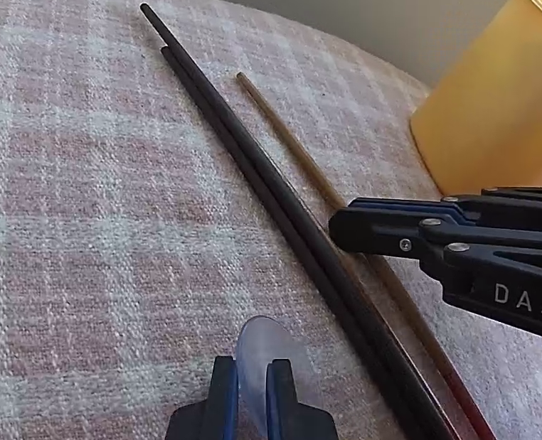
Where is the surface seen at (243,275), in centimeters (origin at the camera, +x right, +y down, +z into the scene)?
(-0.9, 1.9, 14.7)

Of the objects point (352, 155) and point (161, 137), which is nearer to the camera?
point (161, 137)

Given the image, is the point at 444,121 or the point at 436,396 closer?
the point at 436,396

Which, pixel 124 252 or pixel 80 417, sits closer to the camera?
pixel 80 417

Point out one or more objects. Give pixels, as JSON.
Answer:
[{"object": "clear plastic spoon", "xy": [272, 351]}]

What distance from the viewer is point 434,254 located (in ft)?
0.423

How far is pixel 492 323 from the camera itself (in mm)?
221

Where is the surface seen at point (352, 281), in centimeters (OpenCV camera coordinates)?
(3.1, 2.3, 16.2)

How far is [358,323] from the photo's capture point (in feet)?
0.512

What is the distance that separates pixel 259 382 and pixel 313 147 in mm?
126

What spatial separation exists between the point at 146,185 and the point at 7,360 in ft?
0.247

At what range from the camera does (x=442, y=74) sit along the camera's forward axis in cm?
41.5

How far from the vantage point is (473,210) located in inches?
6.86

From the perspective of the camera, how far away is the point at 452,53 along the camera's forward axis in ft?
1.308

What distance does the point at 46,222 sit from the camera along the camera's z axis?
118 mm

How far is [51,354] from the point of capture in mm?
99

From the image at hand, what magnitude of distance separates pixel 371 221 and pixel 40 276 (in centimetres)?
11.9

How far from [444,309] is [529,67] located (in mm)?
143
